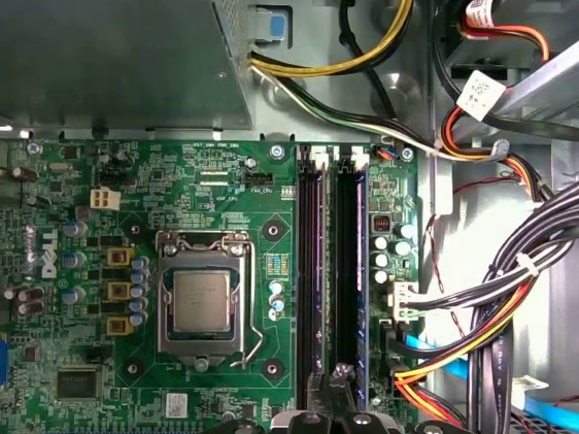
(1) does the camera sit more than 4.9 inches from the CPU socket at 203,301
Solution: Yes.
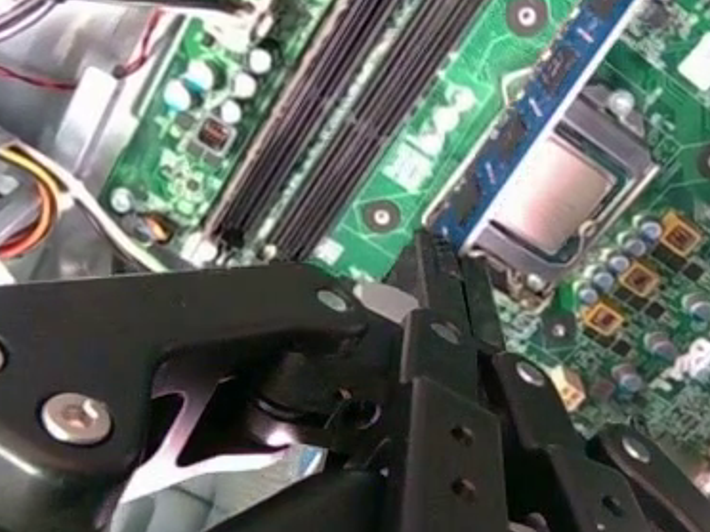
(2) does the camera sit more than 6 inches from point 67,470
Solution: No.
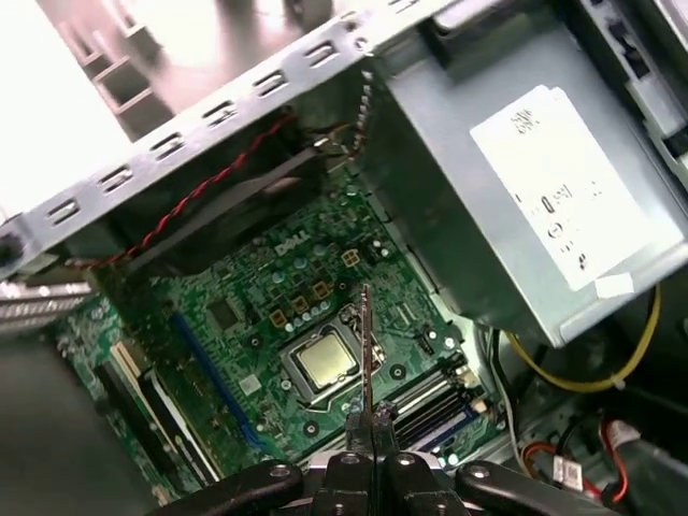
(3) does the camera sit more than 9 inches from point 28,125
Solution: Yes.
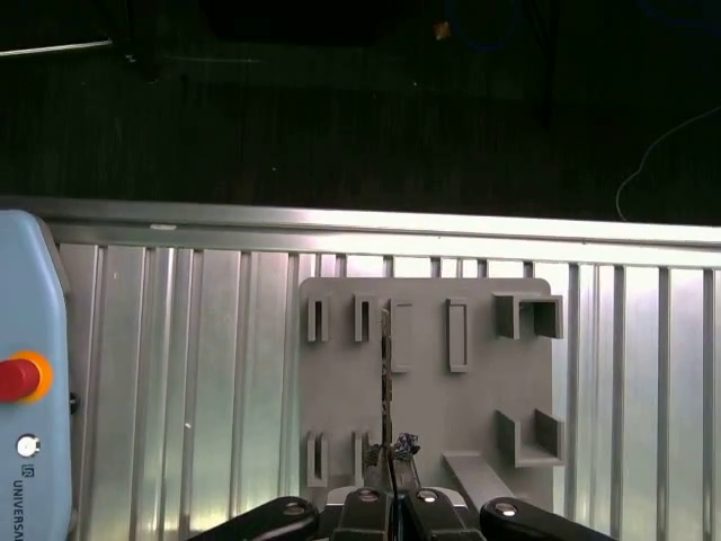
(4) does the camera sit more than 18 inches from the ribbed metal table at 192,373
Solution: No.
